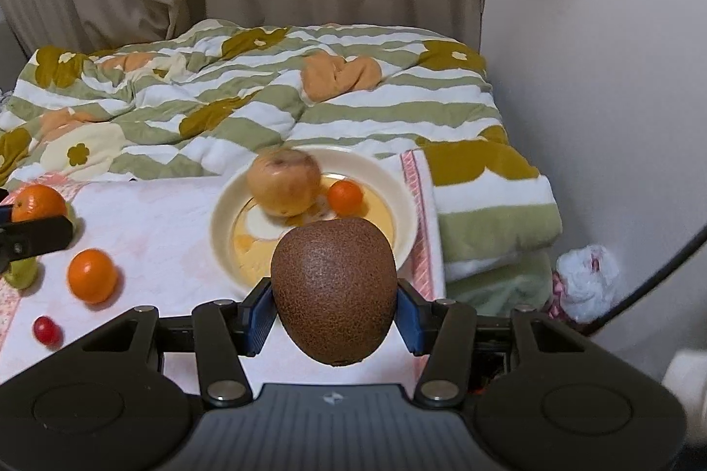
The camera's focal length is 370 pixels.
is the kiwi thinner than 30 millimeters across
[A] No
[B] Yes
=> A
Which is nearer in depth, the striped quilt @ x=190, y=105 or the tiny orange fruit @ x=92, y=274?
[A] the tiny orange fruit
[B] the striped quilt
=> A
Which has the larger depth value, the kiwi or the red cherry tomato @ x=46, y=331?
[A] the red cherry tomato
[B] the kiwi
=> A
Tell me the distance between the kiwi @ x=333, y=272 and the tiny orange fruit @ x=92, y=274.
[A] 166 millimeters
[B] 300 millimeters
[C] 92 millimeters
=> B
